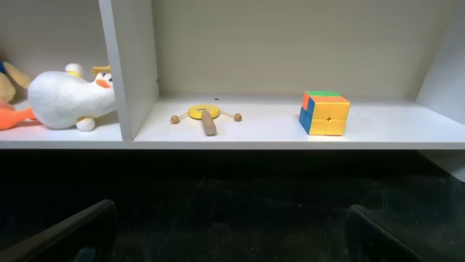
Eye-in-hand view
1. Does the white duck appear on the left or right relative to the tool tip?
Left.
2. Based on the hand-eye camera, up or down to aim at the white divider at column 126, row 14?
Up.
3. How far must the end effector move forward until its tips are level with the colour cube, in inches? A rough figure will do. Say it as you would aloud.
Nine inches.
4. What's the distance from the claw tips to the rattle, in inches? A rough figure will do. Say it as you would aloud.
Twelve inches.
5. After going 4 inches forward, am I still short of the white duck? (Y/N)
Y.
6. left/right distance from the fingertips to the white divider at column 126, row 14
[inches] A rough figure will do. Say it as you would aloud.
Left by five inches.
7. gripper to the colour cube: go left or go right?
Right.
